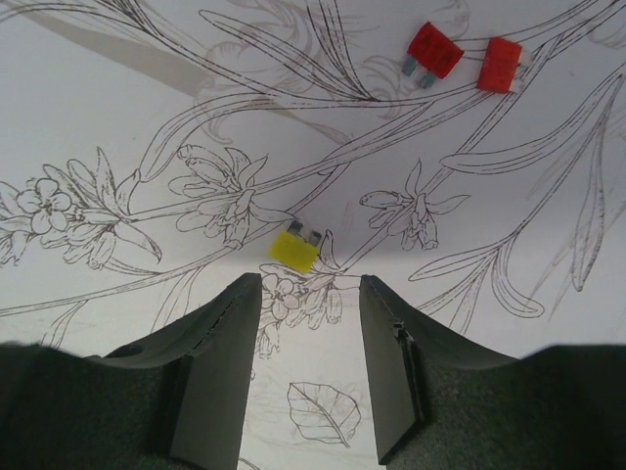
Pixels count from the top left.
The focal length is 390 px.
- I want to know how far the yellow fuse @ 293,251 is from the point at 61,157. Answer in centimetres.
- That's roughly 9.9 cm.
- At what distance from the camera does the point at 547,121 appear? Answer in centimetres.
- 15.7 cm from the camera.
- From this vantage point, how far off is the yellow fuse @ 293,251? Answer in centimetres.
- It's roughly 16.4 cm from the lens.
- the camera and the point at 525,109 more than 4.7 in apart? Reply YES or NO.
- YES
